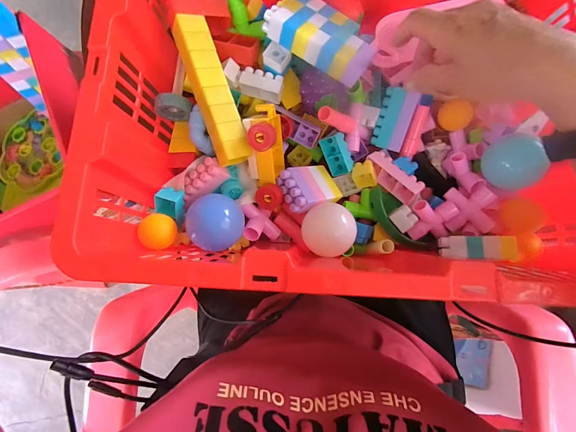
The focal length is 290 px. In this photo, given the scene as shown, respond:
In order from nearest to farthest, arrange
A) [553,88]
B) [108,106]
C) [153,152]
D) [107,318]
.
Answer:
[553,88] < [108,106] < [153,152] < [107,318]

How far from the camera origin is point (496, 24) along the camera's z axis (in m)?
0.202

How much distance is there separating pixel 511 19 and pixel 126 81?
1.030 feet

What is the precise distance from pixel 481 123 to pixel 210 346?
0.464m

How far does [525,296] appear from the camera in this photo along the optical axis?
208 mm

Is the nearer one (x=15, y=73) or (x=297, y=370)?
(x=297, y=370)

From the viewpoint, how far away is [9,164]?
0.512 m

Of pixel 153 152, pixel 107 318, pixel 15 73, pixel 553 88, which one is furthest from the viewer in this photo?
pixel 15 73

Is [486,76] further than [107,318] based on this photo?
No

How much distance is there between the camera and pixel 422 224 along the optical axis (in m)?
0.323

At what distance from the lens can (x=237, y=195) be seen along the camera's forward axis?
13.07 inches

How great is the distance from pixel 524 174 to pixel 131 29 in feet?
1.327

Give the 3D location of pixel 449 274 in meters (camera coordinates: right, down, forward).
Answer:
(0.119, 0.043, 0.214)

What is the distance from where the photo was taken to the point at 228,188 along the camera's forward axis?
32.8cm

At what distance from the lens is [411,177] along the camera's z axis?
32.9 cm

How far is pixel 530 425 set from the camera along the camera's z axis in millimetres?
324

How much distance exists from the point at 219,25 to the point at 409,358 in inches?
17.27

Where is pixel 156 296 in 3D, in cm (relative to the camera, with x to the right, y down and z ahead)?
(-17.4, 10.6, 38.3)

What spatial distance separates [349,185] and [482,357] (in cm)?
74.6

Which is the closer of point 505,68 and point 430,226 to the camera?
point 505,68

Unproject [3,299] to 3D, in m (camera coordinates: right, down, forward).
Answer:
(-0.843, 0.248, 0.862)

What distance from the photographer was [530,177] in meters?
0.293

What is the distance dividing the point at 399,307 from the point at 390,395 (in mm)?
187
